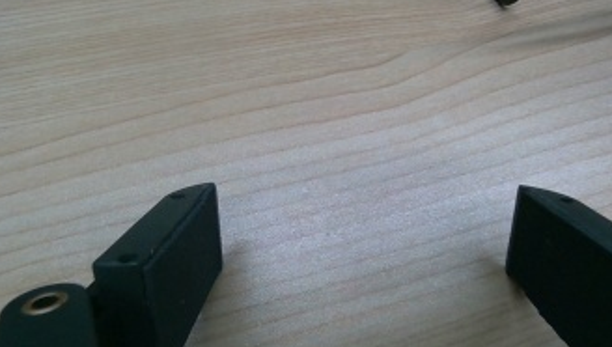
The range from the camera to point (230, 51) is 5.7 in.
The depth of point (392, 4) is 6.1 in.
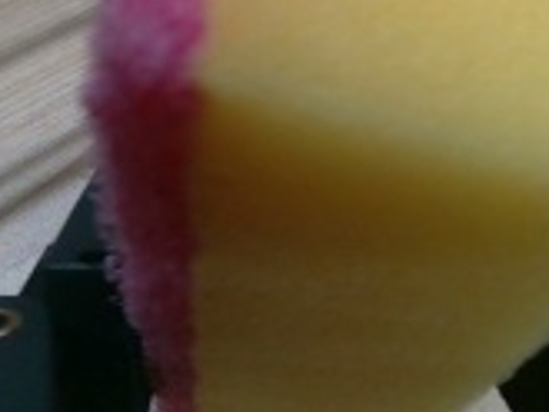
The range from the camera to point (81, 277) is 3.0 in.
The depth of point (84, 343) is 3.0 in.
